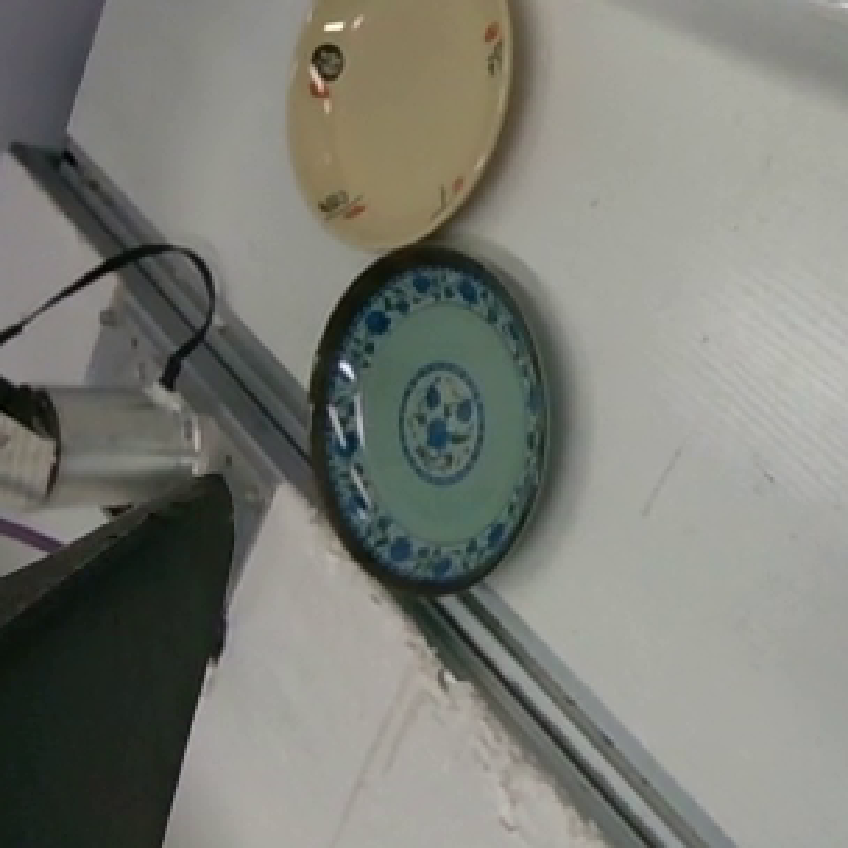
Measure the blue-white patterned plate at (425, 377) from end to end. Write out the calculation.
Physical span ≈ 14.6 cm
Endpoints: (429, 249), (429, 589)
Span in the image = 589 - 249 = 340 px
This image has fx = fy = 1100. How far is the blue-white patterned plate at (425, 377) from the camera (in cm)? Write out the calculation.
Depth = focal length * physical span / span in the image = 1100 * 14.6 / 340 = 47.2 cm
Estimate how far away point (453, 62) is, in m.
0.484
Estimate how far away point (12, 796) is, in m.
0.090
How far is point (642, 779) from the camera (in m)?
0.406
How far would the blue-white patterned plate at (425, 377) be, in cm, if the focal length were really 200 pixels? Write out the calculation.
Depth = focal length * physical span / span in the image = 200 * 14.6 / 340 = 8.6 cm
